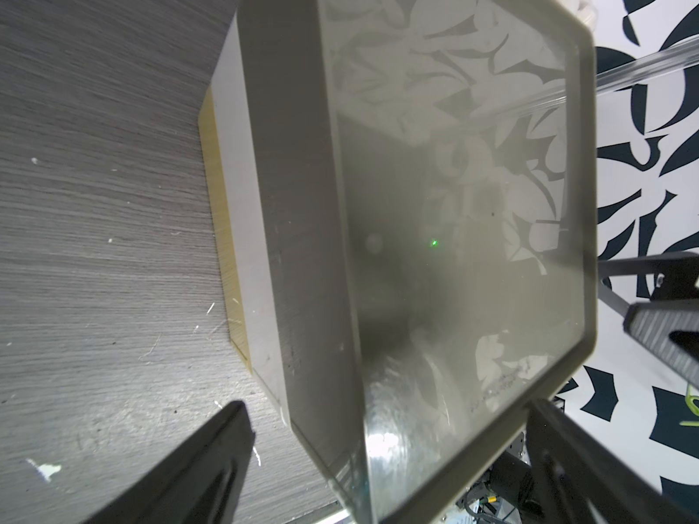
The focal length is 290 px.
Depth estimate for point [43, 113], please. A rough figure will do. Relative to the camera, point [43, 113] sits at a depth of 21 cm.
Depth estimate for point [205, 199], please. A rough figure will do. Relative to the camera, point [205, 199] sits at a depth of 25 cm.
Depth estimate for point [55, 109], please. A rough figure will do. Relative to the camera, point [55, 109] sits at a depth of 21 cm.
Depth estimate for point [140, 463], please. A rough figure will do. Relative to the camera, point [140, 463] sits at a depth of 24 cm.
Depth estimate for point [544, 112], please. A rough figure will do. Relative to the camera, point [544, 112] sits at a depth of 14 cm.
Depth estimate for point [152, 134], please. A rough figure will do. Relative to the camera, point [152, 134] sits at a depth of 23 cm.
